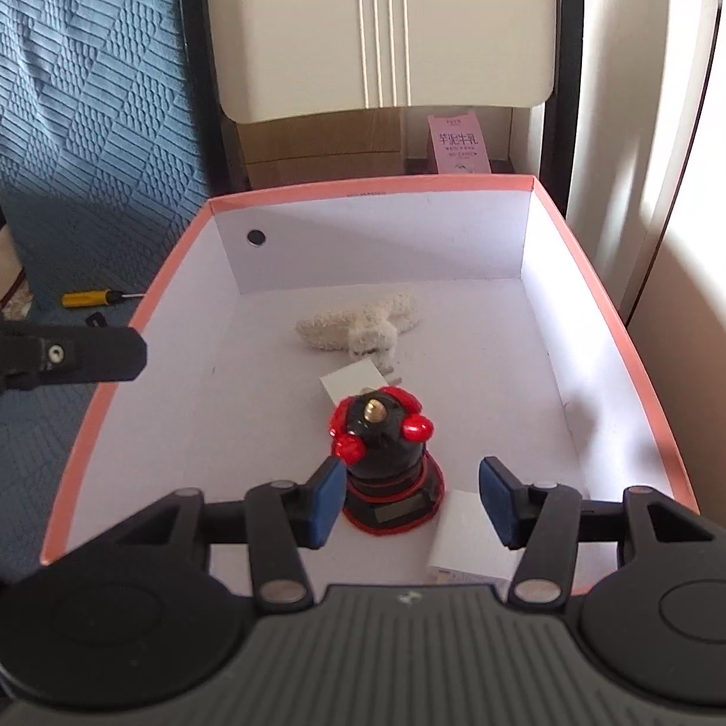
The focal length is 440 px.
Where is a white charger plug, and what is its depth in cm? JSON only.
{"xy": [349, 378], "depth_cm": 31.6}
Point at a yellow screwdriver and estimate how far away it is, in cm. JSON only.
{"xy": [92, 297], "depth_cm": 41.4}
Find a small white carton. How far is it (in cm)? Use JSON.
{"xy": [469, 539], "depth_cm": 24.0}
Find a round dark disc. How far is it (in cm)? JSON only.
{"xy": [256, 237], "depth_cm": 36.6}
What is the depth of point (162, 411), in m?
0.275
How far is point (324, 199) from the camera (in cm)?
34.2
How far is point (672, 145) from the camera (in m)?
0.333
